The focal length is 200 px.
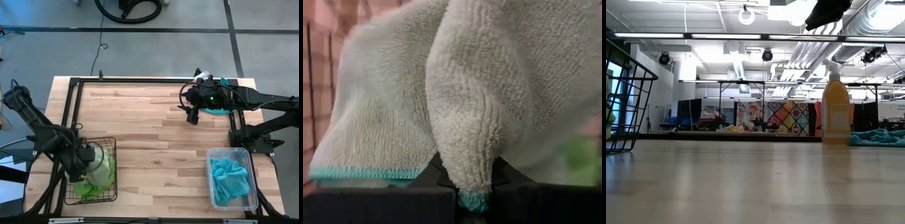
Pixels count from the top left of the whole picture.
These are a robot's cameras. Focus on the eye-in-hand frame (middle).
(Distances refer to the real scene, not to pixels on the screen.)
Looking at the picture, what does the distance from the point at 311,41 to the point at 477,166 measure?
0.23 metres

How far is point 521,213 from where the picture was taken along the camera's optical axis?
0.04m

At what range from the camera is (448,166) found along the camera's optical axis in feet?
0.23

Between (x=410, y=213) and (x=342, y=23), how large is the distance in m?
0.24

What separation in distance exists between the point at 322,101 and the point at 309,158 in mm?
66

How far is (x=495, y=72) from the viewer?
3.53 inches

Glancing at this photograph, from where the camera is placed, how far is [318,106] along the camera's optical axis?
21.7 cm

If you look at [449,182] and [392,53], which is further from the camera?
[392,53]

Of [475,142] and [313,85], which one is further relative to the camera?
[313,85]

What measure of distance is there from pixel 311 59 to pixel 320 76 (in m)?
0.02

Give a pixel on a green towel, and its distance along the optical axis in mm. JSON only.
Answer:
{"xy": [474, 106], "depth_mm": 82}

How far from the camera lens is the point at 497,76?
90mm

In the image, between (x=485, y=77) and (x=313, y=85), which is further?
(x=313, y=85)

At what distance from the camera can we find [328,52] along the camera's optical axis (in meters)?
0.22

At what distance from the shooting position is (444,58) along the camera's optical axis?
8.7 centimetres

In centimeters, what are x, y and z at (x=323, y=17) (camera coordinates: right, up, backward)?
(-14.1, 10.3, -21.3)

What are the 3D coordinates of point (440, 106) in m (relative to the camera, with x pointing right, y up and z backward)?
(-0.005, 0.002, -0.088)

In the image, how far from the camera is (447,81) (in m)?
0.09
